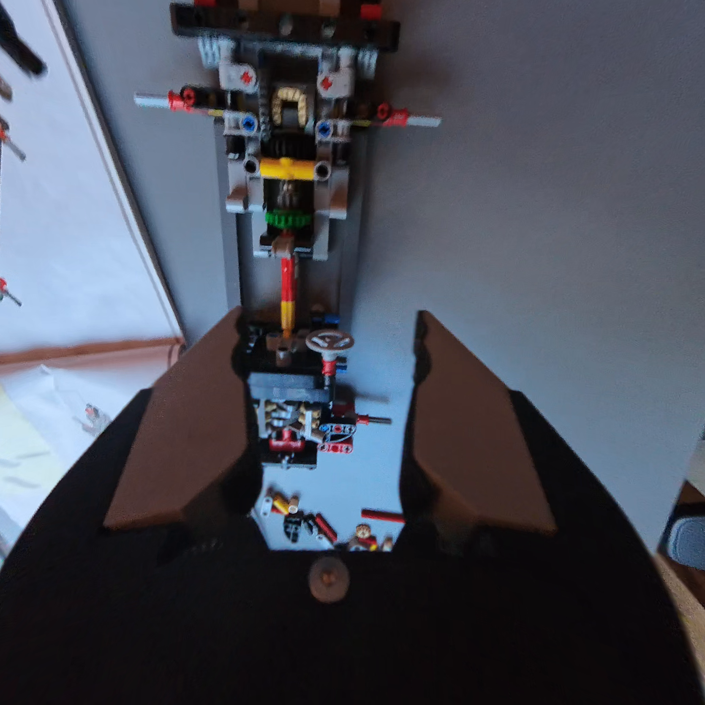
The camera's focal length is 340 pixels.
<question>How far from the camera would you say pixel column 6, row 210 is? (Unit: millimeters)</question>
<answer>174 mm</answer>
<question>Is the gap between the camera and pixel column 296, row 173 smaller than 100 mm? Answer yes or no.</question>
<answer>no</answer>
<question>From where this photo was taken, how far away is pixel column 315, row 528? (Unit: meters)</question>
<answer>0.290 m</answer>
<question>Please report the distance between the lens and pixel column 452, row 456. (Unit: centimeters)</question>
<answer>7.5 cm</answer>
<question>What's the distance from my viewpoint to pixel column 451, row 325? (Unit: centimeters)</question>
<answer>21.1 cm</answer>
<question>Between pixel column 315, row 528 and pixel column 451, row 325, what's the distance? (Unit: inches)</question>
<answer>8.1 in</answer>
